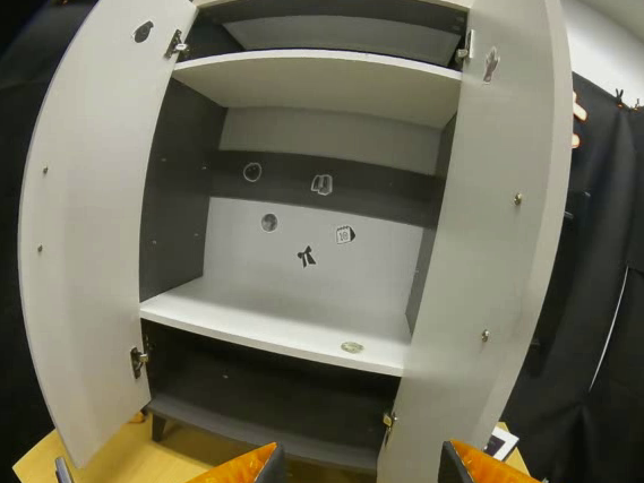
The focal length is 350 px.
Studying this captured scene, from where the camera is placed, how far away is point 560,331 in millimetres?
890

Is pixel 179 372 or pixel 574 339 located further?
pixel 574 339

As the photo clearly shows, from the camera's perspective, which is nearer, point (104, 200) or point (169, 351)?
point (104, 200)

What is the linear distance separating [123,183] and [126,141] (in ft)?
0.245

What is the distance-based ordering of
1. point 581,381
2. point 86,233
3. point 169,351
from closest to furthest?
point 86,233 < point 169,351 < point 581,381

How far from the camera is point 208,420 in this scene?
478 mm

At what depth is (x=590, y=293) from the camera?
86.5 cm

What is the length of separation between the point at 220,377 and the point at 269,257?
0.298 meters

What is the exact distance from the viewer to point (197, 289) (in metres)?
0.642

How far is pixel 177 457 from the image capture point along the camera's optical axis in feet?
1.561

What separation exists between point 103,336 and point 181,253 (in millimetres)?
263

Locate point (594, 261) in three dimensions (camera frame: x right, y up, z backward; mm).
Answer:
(884, 2, -858)

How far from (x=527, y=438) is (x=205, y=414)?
1.189 meters

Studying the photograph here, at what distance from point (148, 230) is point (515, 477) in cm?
58.5

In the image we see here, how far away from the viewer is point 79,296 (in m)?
0.366

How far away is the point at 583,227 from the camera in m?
0.860

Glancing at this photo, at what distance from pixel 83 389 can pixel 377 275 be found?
0.592 meters

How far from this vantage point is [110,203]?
408 millimetres

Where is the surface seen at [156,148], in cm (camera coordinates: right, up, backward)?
(-27.0, 19.6, -49.0)

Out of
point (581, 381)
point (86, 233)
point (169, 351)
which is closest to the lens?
point (86, 233)

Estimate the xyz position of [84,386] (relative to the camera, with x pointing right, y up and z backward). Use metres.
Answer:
(-0.357, -0.197, -0.358)

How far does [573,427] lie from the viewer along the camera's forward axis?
2.748 feet

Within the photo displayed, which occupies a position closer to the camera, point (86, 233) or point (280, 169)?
point (86, 233)
